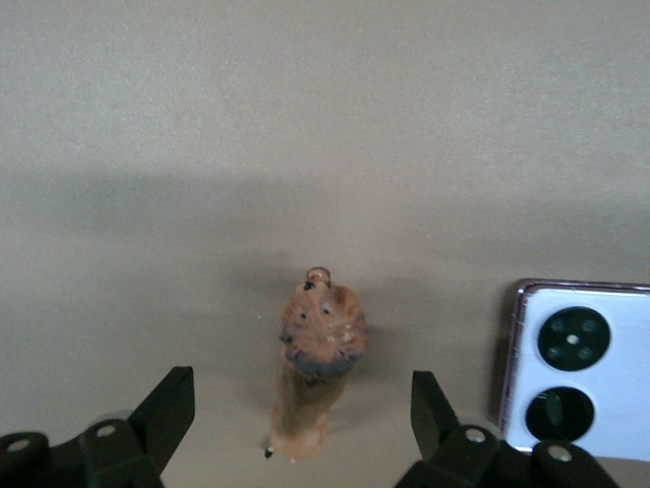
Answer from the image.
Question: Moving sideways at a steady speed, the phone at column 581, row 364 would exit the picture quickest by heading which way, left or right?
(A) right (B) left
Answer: A

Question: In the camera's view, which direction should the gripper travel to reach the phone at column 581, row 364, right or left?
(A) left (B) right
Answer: B

